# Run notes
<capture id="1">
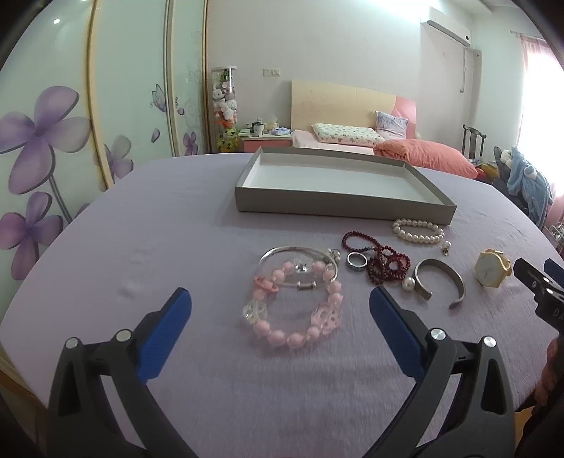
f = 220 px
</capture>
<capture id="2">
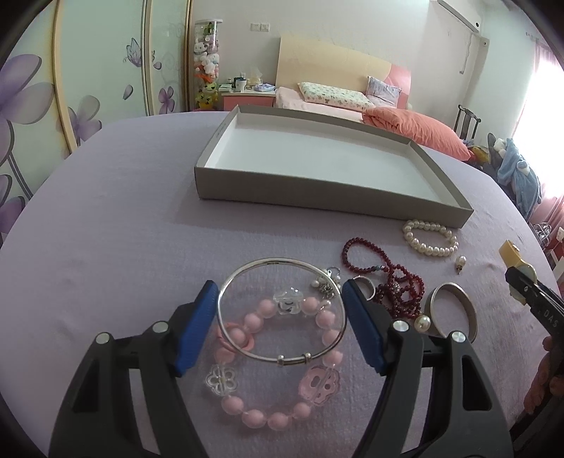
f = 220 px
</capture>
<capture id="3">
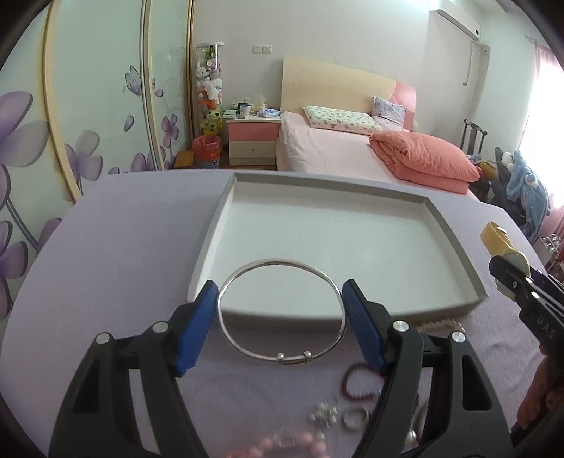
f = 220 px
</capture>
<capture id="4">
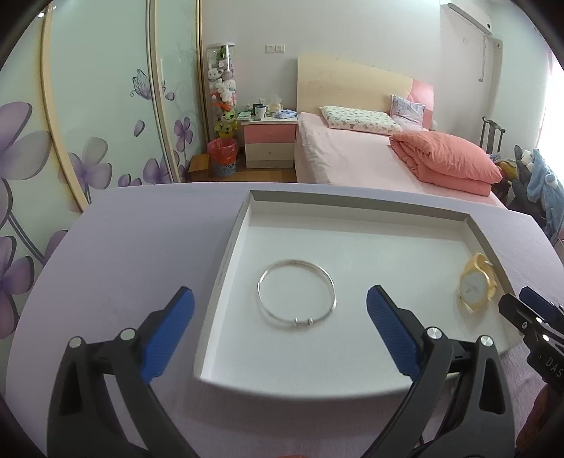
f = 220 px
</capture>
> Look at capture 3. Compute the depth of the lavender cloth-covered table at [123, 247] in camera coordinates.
22.6 centimetres
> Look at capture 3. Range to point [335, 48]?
147.9 centimetres
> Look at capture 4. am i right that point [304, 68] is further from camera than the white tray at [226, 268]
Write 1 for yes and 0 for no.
1
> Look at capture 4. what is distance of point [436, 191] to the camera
94.0 centimetres
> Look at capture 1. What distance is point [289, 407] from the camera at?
10.1 centimetres
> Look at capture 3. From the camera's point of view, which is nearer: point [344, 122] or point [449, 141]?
Point [344, 122]
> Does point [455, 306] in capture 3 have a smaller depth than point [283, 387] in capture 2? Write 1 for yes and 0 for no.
0
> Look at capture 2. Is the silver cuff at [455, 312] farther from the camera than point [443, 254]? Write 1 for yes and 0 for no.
0
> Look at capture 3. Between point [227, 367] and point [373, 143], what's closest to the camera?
Point [227, 367]
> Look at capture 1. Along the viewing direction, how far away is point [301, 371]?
12.2 centimetres
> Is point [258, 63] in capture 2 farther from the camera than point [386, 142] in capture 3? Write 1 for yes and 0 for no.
1
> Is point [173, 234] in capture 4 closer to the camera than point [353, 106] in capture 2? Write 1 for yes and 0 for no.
1
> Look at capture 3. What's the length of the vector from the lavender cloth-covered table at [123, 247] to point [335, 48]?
227.4 centimetres
